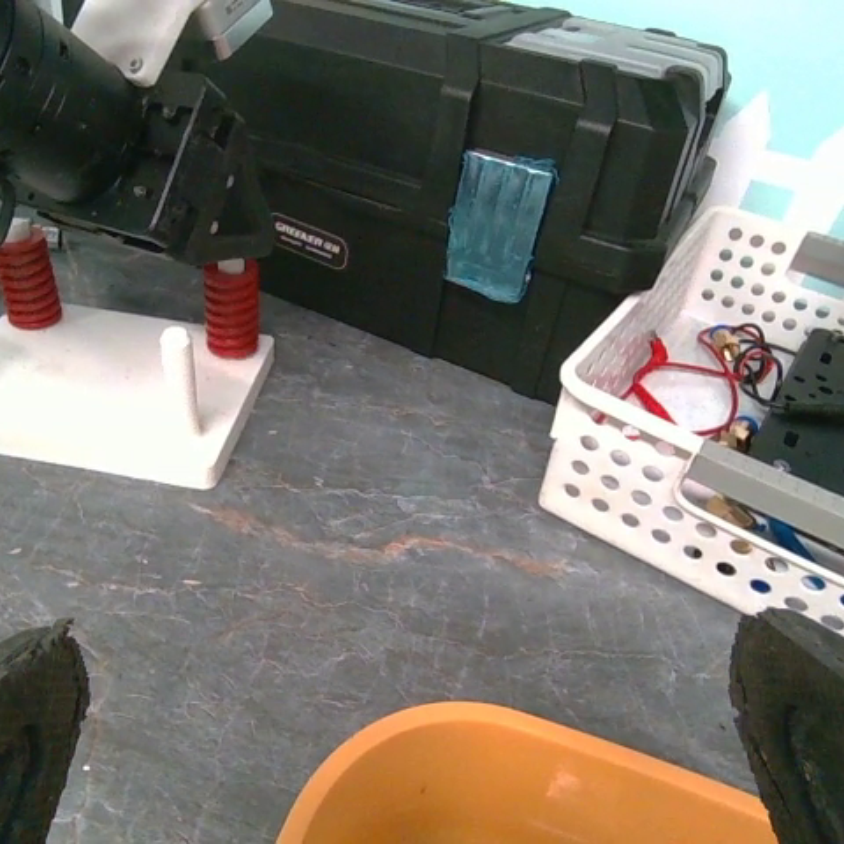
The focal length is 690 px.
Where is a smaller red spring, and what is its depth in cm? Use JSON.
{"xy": [25, 273], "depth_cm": 36.5}
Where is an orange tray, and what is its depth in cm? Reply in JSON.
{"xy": [443, 772], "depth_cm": 19.2}
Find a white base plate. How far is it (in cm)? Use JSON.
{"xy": [72, 394], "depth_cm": 34.7}
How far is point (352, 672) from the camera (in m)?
0.260
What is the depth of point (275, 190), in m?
0.408
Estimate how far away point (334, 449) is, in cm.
35.7
